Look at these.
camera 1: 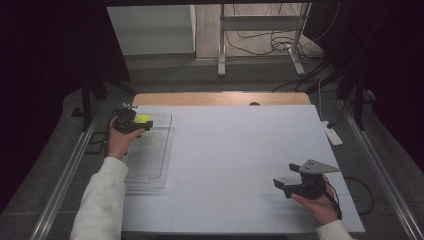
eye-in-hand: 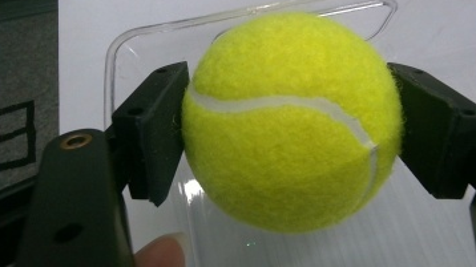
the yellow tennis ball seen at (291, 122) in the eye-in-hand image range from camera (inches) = 3
